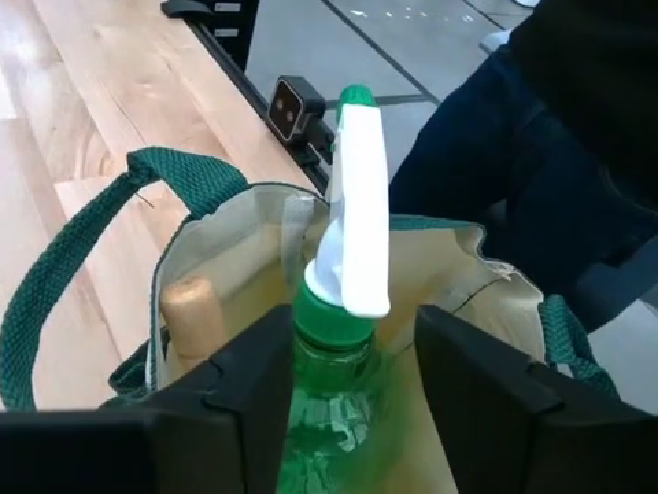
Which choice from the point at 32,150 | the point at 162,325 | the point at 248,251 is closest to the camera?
the point at 162,325

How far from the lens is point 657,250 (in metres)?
1.014

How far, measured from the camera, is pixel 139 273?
28.5 centimetres

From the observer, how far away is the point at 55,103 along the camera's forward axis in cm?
36.4

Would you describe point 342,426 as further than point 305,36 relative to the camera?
No

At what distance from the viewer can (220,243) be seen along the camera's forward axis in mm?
149

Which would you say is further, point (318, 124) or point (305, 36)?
point (305, 36)

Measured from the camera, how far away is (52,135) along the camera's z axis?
0.340m

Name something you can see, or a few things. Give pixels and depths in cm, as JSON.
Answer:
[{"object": "green spray bottle", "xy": [335, 371], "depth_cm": 13.2}, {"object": "wooden handle", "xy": [193, 314], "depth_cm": 12.5}]

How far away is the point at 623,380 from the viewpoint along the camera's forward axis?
5.122ft

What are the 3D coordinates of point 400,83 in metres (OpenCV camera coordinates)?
(0.413, -0.945, 2.578)

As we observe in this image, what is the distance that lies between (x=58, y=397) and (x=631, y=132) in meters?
0.600

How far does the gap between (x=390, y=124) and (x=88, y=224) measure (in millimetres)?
2199

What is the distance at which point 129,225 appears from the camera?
1.007 feet

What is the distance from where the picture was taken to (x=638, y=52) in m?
0.479

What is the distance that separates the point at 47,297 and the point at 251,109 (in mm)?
334

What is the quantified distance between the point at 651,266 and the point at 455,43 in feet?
9.133

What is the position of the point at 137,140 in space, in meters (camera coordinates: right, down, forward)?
(-0.160, -0.088, 0.365)
